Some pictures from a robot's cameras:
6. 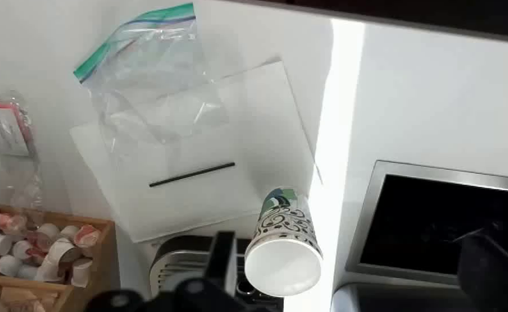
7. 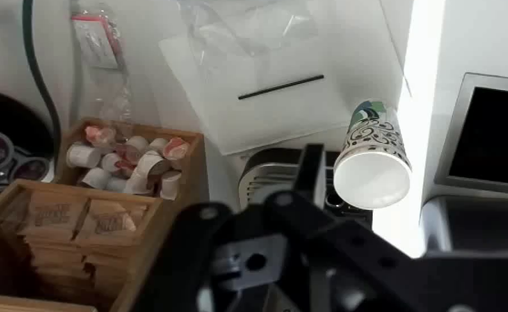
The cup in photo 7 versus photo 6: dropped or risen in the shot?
Risen.
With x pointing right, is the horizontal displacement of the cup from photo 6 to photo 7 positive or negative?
Positive.
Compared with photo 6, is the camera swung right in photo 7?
No.
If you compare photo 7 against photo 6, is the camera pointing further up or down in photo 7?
Down.
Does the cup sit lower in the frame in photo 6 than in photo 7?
Yes.
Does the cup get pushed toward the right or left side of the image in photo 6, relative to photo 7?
Left.
